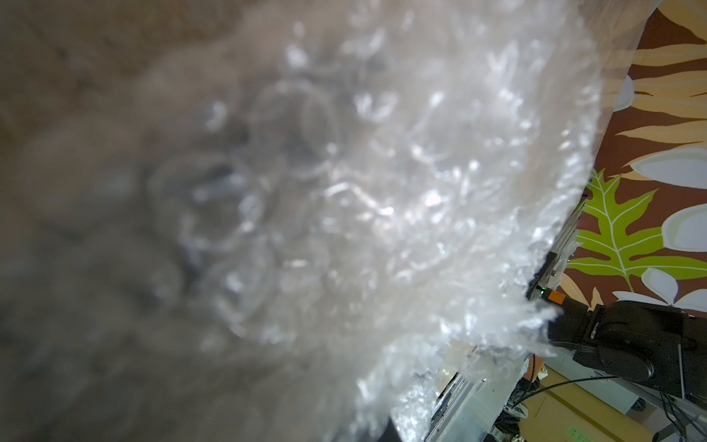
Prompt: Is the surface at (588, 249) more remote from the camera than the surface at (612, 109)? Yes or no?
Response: Yes

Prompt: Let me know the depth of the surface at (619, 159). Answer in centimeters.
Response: 46 cm

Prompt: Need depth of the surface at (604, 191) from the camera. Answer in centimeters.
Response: 49 cm

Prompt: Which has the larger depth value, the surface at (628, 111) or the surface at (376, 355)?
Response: The surface at (628, 111)

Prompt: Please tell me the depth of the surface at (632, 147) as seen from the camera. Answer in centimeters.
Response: 44 cm

